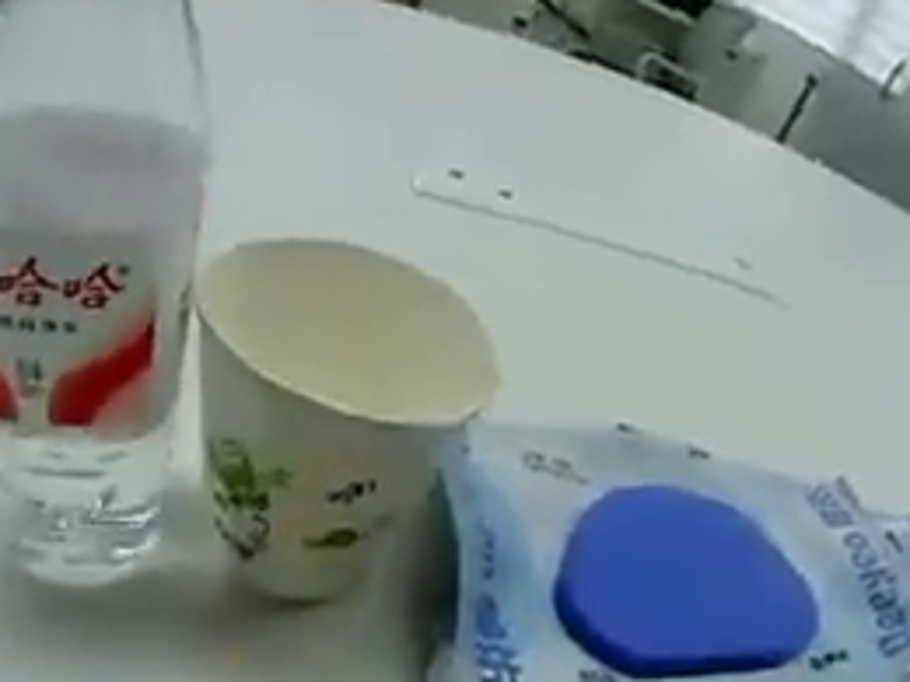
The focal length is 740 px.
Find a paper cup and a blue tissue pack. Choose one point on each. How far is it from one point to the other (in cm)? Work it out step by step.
Paper cup: at (341, 358), depth ≈ 18.3 cm
Blue tissue pack: at (684, 610), depth ≈ 23.4 cm
Gap across the image ≈ 13.1 cm
Depth gap = 23.4 − 18.3 = 5.1 cm
Distance = √(gap across the image² + depth gap²) = √(13.1² + 5.1²) = 14.1 cm
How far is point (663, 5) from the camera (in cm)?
307.3
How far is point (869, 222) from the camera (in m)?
0.890
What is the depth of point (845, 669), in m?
0.240
